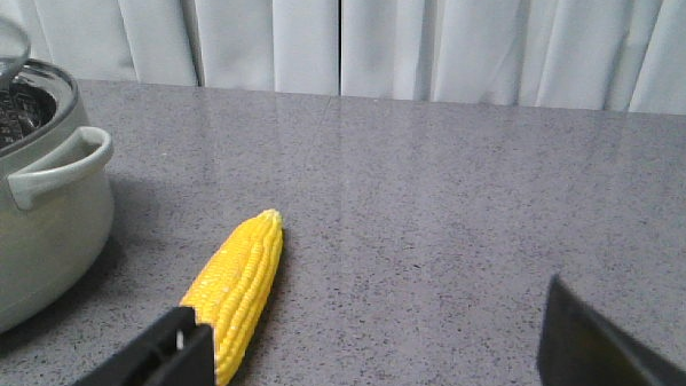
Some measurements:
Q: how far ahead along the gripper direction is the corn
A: 217 mm
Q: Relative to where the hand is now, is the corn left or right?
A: left
